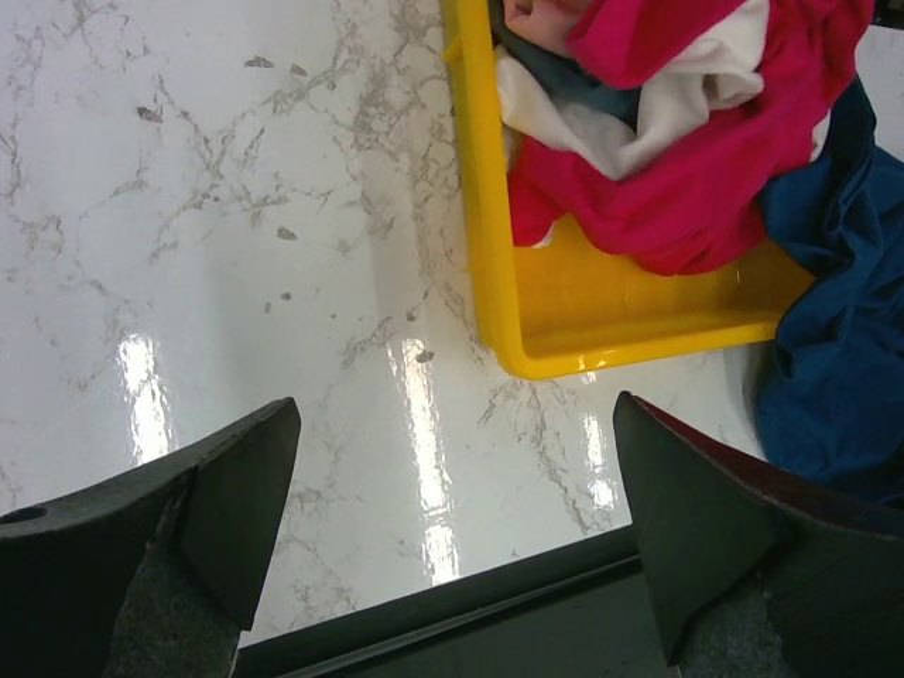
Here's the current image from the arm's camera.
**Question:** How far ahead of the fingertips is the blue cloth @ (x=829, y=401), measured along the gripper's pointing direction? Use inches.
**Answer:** 6.6in.

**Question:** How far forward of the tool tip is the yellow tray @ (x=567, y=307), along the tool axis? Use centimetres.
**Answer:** 16.8cm.

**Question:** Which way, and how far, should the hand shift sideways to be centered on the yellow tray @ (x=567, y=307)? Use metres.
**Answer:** 0.072m to the right.

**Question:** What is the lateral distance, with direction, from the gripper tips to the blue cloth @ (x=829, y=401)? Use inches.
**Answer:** 12.0in to the right.

